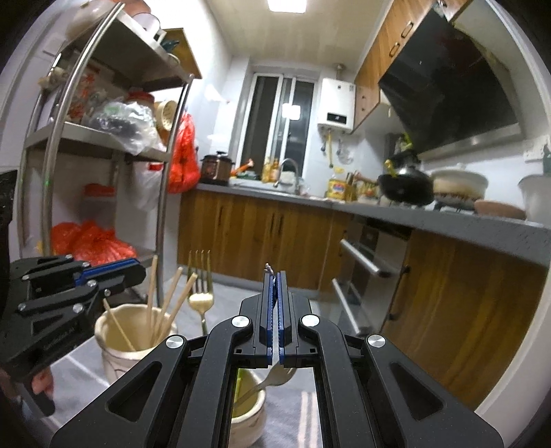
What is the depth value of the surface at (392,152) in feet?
5.1 ft
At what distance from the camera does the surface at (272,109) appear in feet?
6.9 ft
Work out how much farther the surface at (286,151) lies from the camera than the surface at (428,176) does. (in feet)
4.4 ft
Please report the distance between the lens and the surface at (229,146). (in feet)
6.4 ft
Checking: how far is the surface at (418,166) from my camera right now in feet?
4.1 ft
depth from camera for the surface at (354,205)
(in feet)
3.0 ft
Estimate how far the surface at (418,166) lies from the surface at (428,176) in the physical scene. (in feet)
1.9 ft
